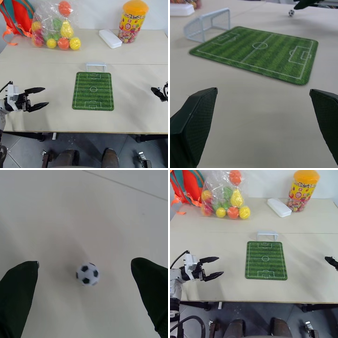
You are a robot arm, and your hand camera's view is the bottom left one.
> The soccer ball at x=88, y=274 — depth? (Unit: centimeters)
12.1cm.
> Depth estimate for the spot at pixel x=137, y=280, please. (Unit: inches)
3.7in from the camera.
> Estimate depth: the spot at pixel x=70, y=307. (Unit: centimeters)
Maybe 12.1cm.
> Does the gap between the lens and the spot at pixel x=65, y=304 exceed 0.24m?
no
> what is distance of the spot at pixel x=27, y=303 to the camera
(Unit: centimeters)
Somewhere near 7.9cm.
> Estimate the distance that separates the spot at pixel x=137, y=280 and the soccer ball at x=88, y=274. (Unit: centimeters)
That's roughly 4.2cm.
